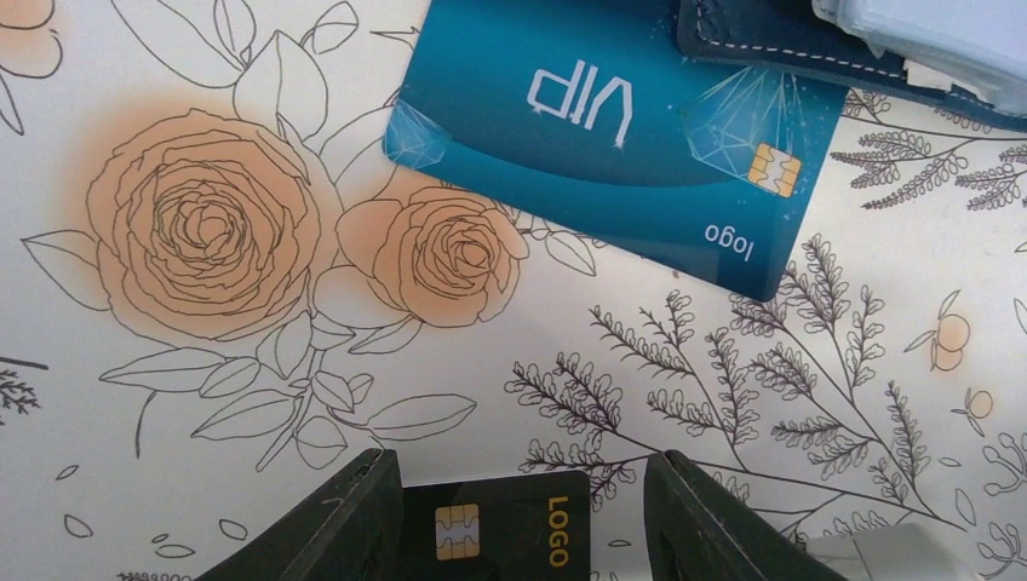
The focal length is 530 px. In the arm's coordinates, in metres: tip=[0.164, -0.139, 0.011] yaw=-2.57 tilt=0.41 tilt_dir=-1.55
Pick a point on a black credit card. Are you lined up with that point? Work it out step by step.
Black credit card: pixel (493, 529)
Spot straight below the gripper: (515, 459)
Gap right in the image ≈ -0.005 m
Gap up in the image ≈ -0.013 m
Image right, in the arm's axes = (cos(yaw), sin(yaw)) = (cos(-2.57), sin(-2.57)) = (-0.841, -0.541)
Image up, in the arm's axes = (-sin(yaw), cos(yaw)) = (0.541, -0.841)
Move = gap right × image right + gap up × image up = -0.005 × (-0.841, -0.541) + (-0.013) × (0.541, -0.841) = (-0.003, 0.014) m
New position = tip + move = (0.164, -0.139) + (-0.003, 0.014) = (0.161, -0.125) m
Distance to move = √((-0.003)² + 0.014²) = 0.014 m
Lined up (within 0.02 m)? 0.014 < 0.02, so yes
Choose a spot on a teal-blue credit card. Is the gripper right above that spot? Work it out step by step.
Teal-blue credit card: pixel (654, 148)
Spot straight below the gripper: (515, 459)
Gap right in the image ≈ 0.029 m
Gap up in the image ≈ 0.061 m
Image right, in the arm's axes = (cos(yaw), sin(yaw)) = (cos(-2.57), sin(-2.57)) = (-0.841, -0.541)
Image up, in the arm's axes = (-sin(yaw), cos(yaw)) = (0.541, -0.841)
Move = gap right × image right + gap up × image up = 0.029 × (-0.841, -0.541) + 0.061 × (0.541, -0.841) = (0.009, -0.067) m
New position = tip + move = (0.164, -0.139) + (0.009, -0.067) = (0.173, -0.206) m
Distance to move = √(0.009² + (-0.067)²) = 0.068 m
Lined up (within 0.02 m)? 0.068 ≥ 0.02, so no
